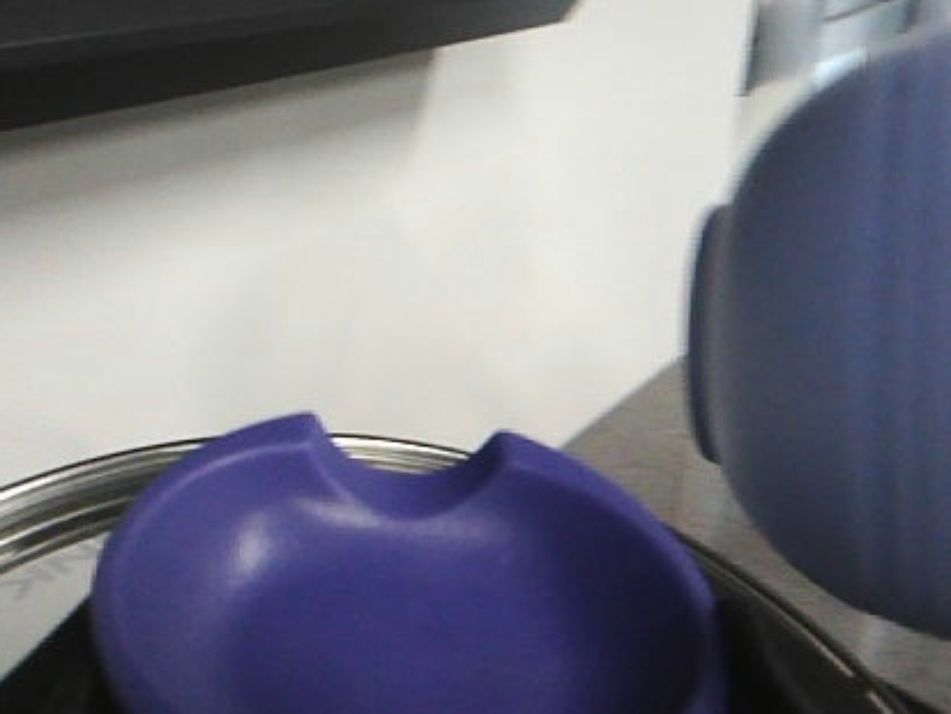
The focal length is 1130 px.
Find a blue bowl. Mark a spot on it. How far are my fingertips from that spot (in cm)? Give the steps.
Where the fingertips would meet: pixel (425, 670), depth ≈ 11.6 cm
Blue bowl: pixel (885, 266), depth ≈ 21.8 cm
Forward = object depth − fingertip depth = 21.8 − 11.6 = 10.2 cm
Right of the fingertips ≈ 8.8 cm
Down from the fingertips ≈ -4.9 cm
Total distance = √(forward² + right² + down²) = √(10.2² + 8.8² + (-4.9)²) = 14.3 cm
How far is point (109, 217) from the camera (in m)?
0.393
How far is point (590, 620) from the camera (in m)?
0.112
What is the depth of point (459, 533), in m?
0.122
